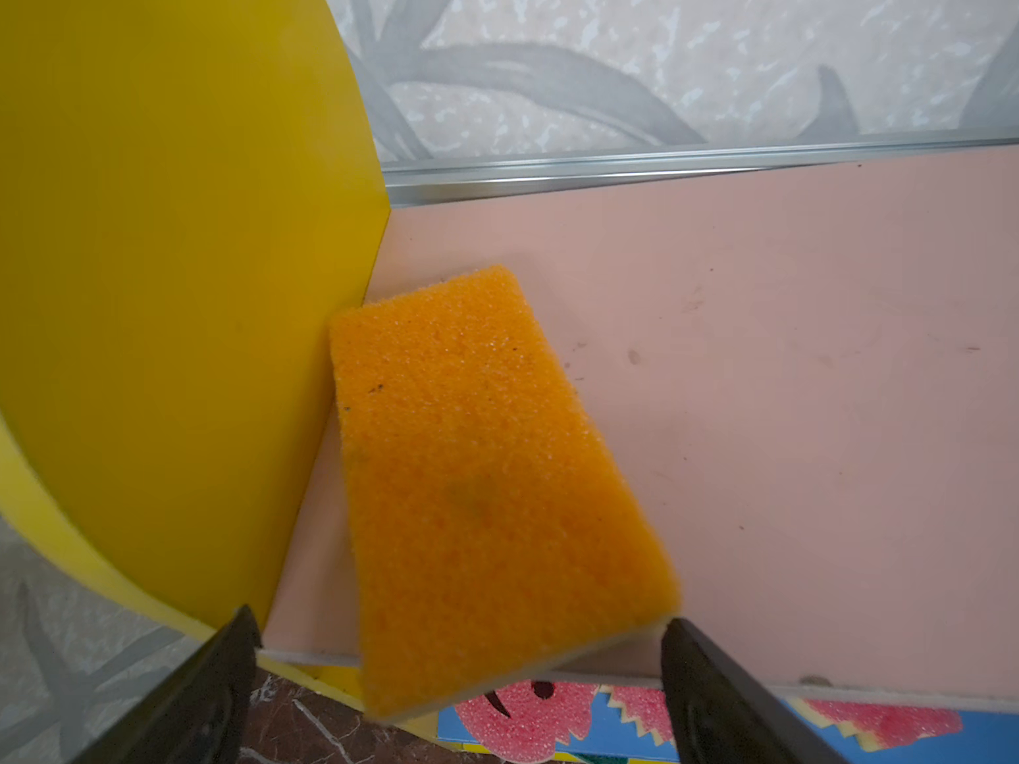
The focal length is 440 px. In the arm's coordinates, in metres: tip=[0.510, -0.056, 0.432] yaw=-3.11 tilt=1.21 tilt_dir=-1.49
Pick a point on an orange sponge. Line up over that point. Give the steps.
Orange sponge: pixel (484, 478)
Going straight down, the gripper lands at: (454, 649)
Offset right in the image ~ 0.009 m
Offset up in the image ~ 0.035 m
Image right, in the arm's axes = (cos(yaw), sin(yaw)) = (cos(-3.11), sin(-3.11)) = (-1.000, -0.032)
Image up, in the arm's axes = (-sin(yaw), cos(yaw)) = (0.032, -1.000)
Move = offset right * image right + offset up * image up = 0.009 * (-1.000, -0.032) + 0.035 * (0.032, -1.000) = (-0.008, -0.035) m
Target = tip + move = (0.510, -0.056) + (-0.008, -0.035) = (0.502, -0.091) m
Length of the move = sqrt((-0.008)**2 + (-0.035)**2) = 0.036 m
Lined up already (within 0.02 m)? 0.036 >= 0.02, so no
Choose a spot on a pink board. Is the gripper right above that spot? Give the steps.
Pink board: pixel (820, 409)
Going straight down, the gripper lands at: (454, 649)
Offset right in the image ~ 0.109 m
Offset up in the image ~ 0.058 m
Image right, in the arm's axes = (cos(yaw), sin(yaw)) = (cos(-3.11), sin(-3.11)) = (-1.000, -0.032)
Image up, in the arm's axes = (-sin(yaw), cos(yaw)) = (0.032, -1.000)
Move = offset right * image right + offset up * image up = 0.109 * (-1.000, -0.032) + 0.058 * (0.032, -1.000) = (-0.107, -0.061) m
Target = tip + move = (0.510, -0.056) + (-0.107, -0.061) = (0.403, -0.117) m
Length of the move = sqrt((-0.107)**2 + (-0.061)**2) = 0.123 m
Lined up (within 0.02 m)? 0.123 >= 0.02, so no
